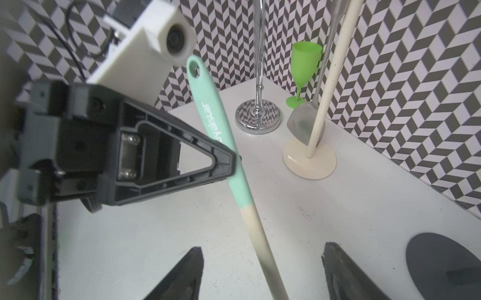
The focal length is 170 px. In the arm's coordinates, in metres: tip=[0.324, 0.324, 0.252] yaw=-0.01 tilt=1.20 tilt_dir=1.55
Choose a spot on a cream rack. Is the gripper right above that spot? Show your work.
Cream rack: at (309, 166)
Going straight down, the gripper lands at: (247, 294)
Error right in the picture ~ 0.157 m
Error up in the picture ~ 0.243 m
Picture right, in the arm's axes = (cos(yaw), sin(yaw)) = (cos(-0.01), sin(-0.01)) = (1.000, -0.010)
Picture up, in the arm's axes = (-sin(yaw), cos(yaw)) = (0.010, 1.000)
Move = error right * picture right + error up * picture up = 0.157 * (1.000, -0.010) + 0.243 * (0.010, 1.000) = (0.159, 0.241) m
Target = tip + move = (0.324, 0.324) + (0.159, 0.241) = (0.483, 0.565) m
Distance to move = sqrt(0.159**2 + 0.241**2) = 0.289 m
Lined up (within 0.02 m)? 0.289 >= 0.02, so no
